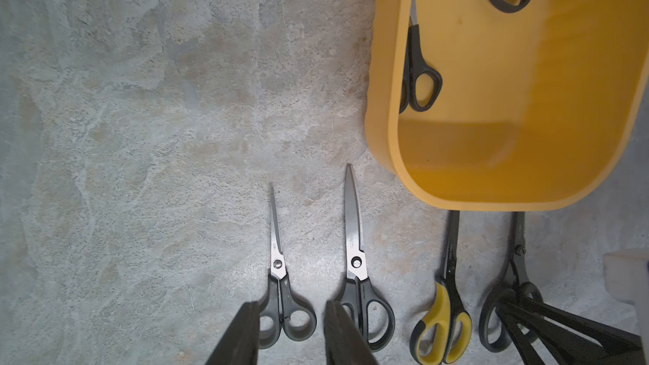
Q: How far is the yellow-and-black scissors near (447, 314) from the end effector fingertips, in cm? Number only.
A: 21.0
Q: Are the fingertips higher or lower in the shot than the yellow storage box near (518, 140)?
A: lower
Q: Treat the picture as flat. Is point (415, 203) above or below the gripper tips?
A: above
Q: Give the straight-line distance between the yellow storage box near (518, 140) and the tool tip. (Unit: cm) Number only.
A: 23.1
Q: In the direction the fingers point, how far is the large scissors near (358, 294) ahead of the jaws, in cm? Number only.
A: 8.8
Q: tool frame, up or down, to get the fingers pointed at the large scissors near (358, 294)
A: down
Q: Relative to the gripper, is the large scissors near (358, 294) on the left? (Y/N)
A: N
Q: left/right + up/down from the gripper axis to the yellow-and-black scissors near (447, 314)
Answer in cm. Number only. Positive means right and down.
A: 14.2, 13.0
